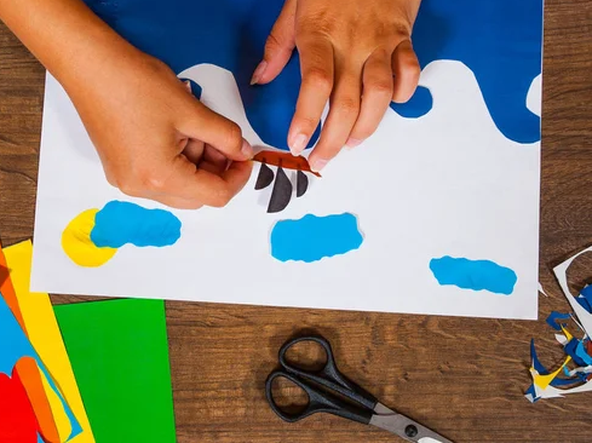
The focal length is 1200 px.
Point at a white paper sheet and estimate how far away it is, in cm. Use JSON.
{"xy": [366, 180], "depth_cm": 71.7}
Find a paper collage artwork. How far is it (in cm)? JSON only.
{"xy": [289, 211], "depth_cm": 71.8}
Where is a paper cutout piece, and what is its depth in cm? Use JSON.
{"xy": [266, 0], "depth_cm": 72.3}
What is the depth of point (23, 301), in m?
0.720
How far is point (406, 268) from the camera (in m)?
0.714
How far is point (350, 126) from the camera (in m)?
0.669
